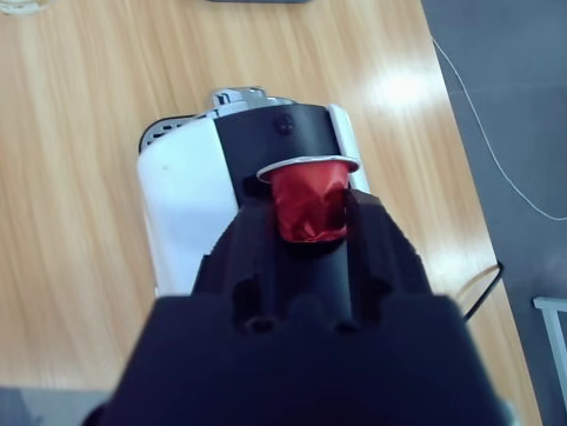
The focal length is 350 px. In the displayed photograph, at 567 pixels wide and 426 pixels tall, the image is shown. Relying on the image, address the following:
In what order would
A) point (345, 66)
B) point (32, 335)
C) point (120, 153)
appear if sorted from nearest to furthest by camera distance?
point (32, 335) < point (120, 153) < point (345, 66)

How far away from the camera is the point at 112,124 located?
31.9 centimetres

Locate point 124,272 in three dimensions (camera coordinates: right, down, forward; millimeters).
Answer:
(-135, 51, 305)

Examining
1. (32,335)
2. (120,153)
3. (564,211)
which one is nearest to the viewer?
(32,335)

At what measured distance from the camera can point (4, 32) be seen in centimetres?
29.8

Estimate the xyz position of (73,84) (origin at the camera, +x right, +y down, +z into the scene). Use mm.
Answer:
(-181, -112, 312)

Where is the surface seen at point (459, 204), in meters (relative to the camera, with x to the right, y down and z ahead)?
(0.235, -0.012, 0.454)

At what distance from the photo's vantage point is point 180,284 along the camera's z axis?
141mm

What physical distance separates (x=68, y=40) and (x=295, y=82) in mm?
216

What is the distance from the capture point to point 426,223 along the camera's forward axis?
0.43 meters

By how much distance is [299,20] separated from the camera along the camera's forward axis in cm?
40.5

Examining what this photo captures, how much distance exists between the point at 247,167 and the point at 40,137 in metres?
0.26

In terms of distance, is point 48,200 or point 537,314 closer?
point 48,200

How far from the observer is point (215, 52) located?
0.36 m

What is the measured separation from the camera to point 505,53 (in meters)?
1.75

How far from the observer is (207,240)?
0.437 feet

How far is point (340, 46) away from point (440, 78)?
0.522 ft

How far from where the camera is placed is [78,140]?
308mm

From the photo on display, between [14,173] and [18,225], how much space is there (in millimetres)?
42

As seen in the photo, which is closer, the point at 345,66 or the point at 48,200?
the point at 48,200

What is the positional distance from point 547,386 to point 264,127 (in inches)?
80.52

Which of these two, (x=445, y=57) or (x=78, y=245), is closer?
(x=78, y=245)

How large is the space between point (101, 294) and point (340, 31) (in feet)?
1.26
